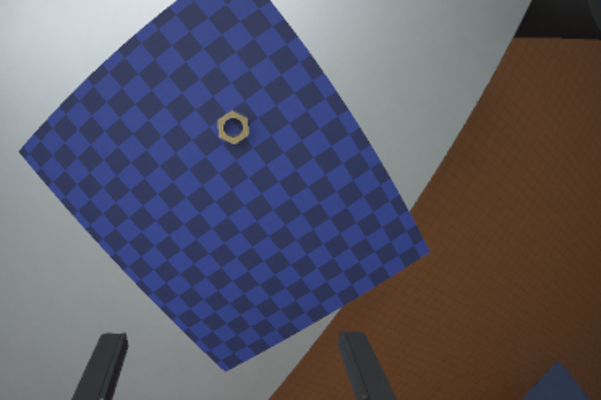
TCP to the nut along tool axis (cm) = 24
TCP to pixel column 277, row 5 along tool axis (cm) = 25
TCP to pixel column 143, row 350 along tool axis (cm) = 26
